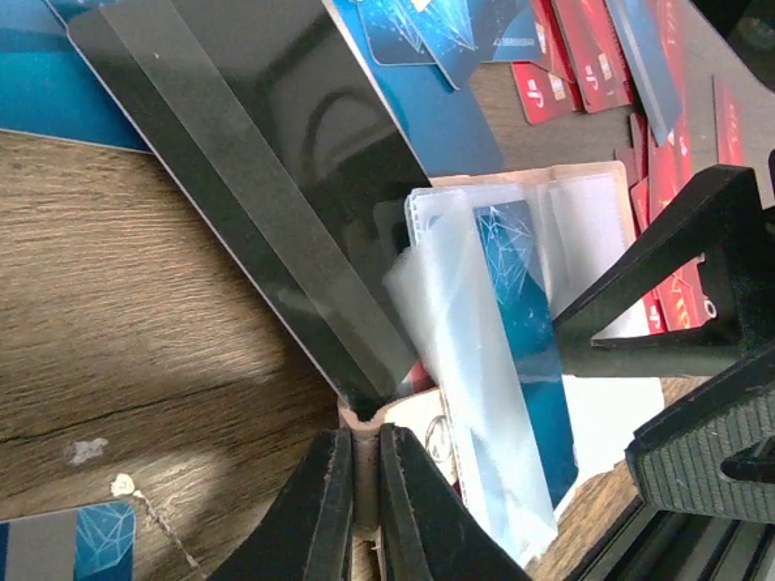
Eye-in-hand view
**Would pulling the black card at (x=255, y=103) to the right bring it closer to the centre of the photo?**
yes

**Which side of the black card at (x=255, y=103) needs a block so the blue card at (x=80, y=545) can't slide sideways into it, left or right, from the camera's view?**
left

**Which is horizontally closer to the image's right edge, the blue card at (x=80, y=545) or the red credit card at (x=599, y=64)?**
the red credit card

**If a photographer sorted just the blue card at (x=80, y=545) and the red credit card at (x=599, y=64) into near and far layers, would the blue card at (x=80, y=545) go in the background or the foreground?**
the foreground

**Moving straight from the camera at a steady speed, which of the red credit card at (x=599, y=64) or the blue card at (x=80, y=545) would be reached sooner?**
the blue card

